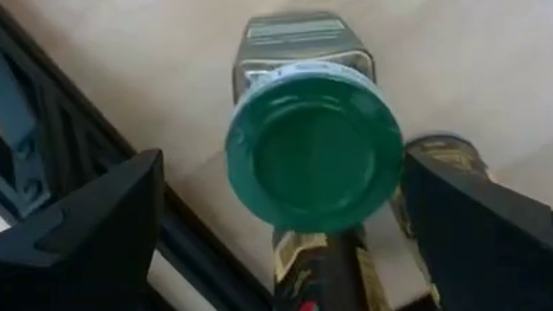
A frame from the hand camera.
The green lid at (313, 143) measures 4.2cm across.
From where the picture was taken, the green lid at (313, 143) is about 10.9cm away.
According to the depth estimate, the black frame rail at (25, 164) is 18.6cm from the camera.
